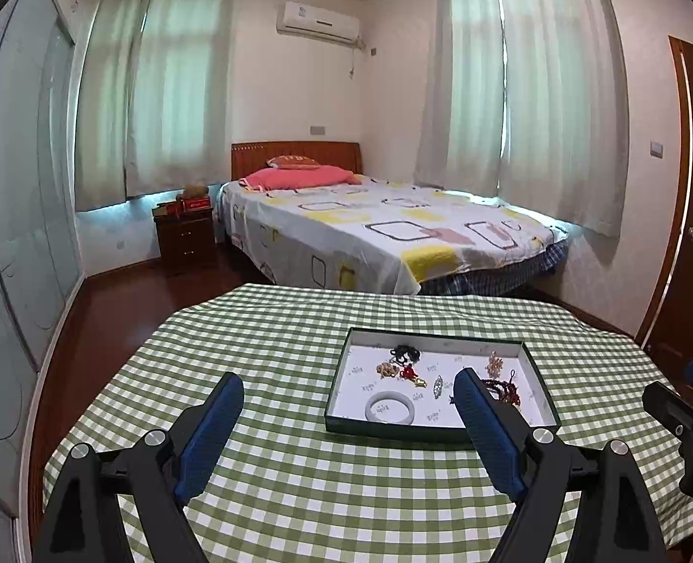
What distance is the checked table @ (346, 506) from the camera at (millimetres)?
It's roughly 259 mm from the lens.

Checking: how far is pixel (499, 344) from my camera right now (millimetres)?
Close to 494 mm.

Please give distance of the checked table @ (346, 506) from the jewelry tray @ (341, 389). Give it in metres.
It's about 0.193 m.

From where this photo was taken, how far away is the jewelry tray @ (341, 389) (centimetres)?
I'd estimate 43.3 cm.

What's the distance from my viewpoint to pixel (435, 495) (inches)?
Estimated at 10.5 in.

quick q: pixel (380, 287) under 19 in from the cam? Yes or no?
no

